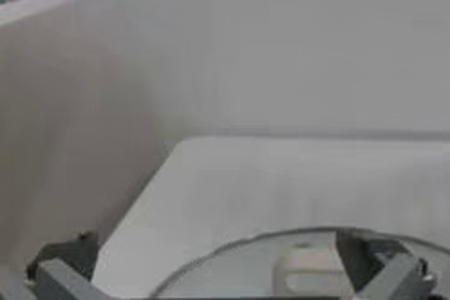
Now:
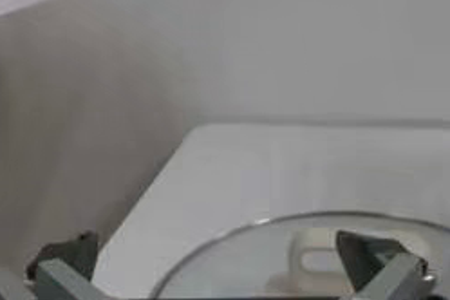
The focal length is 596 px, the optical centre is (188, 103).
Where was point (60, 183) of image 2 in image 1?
[46, 196]
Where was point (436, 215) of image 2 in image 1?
[421, 230]
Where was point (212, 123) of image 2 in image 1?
[198, 136]
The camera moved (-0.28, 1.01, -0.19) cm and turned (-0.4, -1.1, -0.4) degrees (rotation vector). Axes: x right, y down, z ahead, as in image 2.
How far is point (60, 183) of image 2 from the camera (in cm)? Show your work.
Match in image 1: (46, 196)
Lens distortion: small
With the camera's turn undone = (46, 196) rotated by (0.4, 1.1, 0.4) degrees = (58, 190)
Shift in y = 190 − 183 = 7 px, too small to triangulate
Estimated depth ≈ 88.3 cm
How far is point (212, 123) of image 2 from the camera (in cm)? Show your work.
Match in image 1: (198, 136)
Lens distortion: small
With the camera's turn undone = (198, 136) rotated by (0.4, 1.1, 0.4) degrees = (209, 132)
Shift in y = 132 − 123 = 9 px, too small to triangulate
Estimated depth ≈ 77.7 cm
